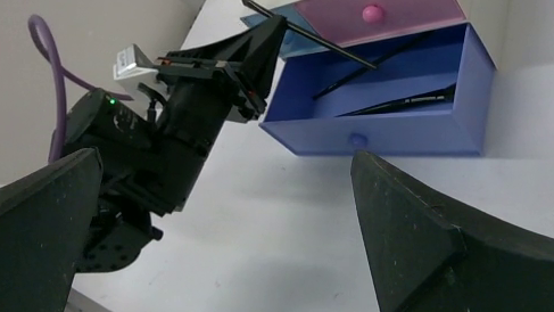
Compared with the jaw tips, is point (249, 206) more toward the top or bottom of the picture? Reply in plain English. Point (249, 206) is closer to the bottom edge than the jaw tips.
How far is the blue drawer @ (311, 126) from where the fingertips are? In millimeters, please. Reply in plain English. The straight-line distance between the gripper tips and the blue drawer @ (311, 126) is 338 millimeters.
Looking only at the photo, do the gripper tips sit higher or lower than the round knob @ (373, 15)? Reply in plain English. In the photo, the gripper tips appear lower than the round knob @ (373, 15).
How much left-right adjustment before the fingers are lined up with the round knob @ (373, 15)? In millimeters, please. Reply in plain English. The lateral move that lines the hand up with the round knob @ (373, 15) is 129 millimeters right.
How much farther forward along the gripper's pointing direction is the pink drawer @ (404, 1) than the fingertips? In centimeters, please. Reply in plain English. The gripper's remaining advance to be level with the pink drawer @ (404, 1) is 24.8 centimeters.
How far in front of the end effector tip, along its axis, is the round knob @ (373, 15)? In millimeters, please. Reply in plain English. The along-axis distance from the fingertips to the round knob @ (373, 15) works out to 253 millimeters.
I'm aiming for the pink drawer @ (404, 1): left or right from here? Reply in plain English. Aligning the TCP with the pink drawer @ (404, 1) requires a shift to the right.
